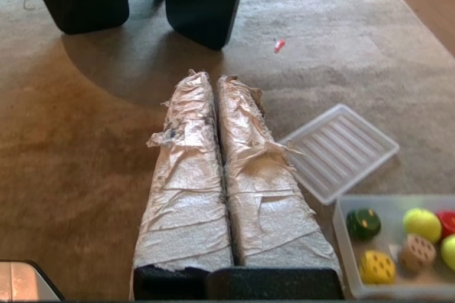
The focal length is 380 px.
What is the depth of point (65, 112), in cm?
107.8
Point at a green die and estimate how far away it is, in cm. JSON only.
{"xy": [362, 223], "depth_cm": 77.3}
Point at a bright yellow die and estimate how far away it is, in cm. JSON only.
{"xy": [377, 267], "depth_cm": 71.4}
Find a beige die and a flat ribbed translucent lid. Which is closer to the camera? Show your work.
Beige die: pixel (418, 251), depth ~ 73.0 cm
Flat ribbed translucent lid: pixel (341, 151), depth ~ 95.5 cm
Compare the depths: 73.0 < 95.5
Closer to the camera: beige die
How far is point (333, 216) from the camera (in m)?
0.846
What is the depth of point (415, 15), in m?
1.358
